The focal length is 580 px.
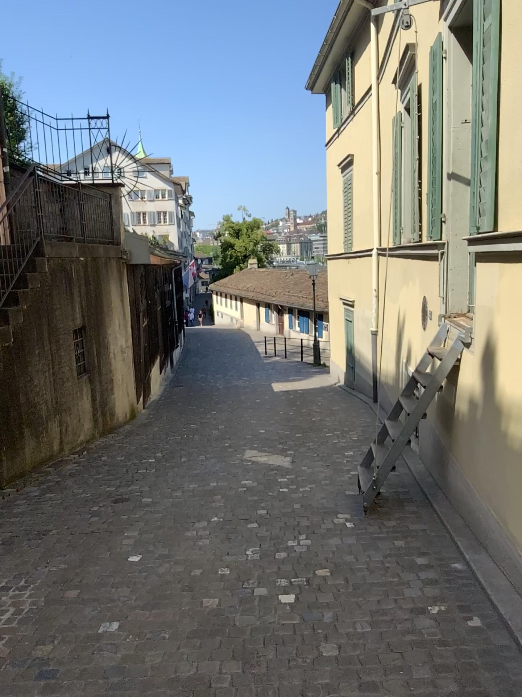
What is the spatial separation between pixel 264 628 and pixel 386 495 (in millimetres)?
2212

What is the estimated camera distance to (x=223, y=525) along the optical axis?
14.4 ft

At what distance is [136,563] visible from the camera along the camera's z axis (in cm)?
376

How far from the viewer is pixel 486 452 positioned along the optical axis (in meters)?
3.52

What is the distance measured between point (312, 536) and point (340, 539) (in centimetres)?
20

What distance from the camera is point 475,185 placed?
353 centimetres

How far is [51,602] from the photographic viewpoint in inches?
130

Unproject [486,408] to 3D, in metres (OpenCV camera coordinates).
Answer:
(1.36, 0.38, 3.52)

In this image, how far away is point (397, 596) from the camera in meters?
3.08

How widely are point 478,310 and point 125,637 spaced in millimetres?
2793

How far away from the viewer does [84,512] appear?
4.96m

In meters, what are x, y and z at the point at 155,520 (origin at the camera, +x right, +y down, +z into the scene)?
(-0.85, 1.37, 4.60)

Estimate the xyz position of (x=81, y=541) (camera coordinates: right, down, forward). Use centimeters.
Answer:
(-132, 143, 425)

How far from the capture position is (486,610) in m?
2.89

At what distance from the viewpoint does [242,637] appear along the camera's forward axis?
2.77m

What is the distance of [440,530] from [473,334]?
136 cm
